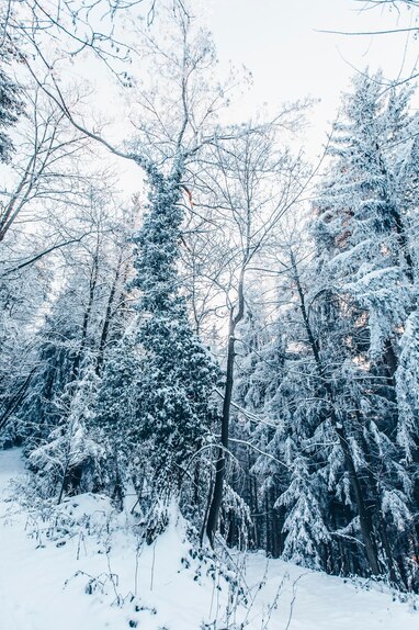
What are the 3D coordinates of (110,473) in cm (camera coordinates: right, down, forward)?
(-392, 623, 1318)

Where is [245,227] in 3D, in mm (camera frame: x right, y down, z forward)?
(1005, -2472, 9208)

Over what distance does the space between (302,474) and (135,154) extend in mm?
14302

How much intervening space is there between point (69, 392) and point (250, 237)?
1093 cm

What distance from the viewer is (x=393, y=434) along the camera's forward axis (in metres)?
13.7

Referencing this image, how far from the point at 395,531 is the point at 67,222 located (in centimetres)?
1822

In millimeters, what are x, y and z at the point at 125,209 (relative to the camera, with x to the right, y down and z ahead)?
(-4011, -5073, 15601)

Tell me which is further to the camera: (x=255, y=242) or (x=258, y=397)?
(x=258, y=397)

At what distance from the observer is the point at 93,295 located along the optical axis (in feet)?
51.5

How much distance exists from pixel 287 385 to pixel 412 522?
664 centimetres

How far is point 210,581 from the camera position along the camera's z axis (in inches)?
209

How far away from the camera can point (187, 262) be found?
12.2 m

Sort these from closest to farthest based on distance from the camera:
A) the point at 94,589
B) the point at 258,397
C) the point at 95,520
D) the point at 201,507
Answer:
1. the point at 94,589
2. the point at 95,520
3. the point at 201,507
4. the point at 258,397

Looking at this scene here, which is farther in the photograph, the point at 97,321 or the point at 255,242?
the point at 97,321

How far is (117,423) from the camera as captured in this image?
8.94 m

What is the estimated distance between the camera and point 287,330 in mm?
14020

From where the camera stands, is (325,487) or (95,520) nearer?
(95,520)

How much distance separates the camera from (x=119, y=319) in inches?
587

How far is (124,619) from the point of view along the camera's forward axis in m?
3.61

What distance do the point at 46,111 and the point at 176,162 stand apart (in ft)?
13.4

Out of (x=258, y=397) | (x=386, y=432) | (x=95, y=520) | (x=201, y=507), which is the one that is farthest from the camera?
(x=258, y=397)

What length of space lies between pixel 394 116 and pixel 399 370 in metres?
7.15

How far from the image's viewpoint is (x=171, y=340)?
30.2ft
